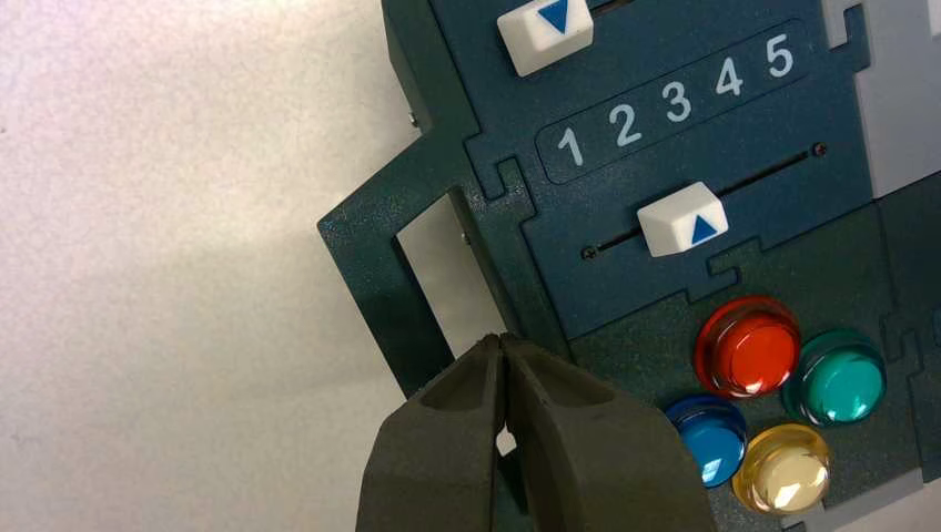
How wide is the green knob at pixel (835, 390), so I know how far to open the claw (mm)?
Approx. 26 mm.

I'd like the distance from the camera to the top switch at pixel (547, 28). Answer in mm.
Approx. 102 mm.

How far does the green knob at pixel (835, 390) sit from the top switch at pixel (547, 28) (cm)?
Approx. 13.5 cm.

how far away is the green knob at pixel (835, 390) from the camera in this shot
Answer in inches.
Approx. 5.7 in.

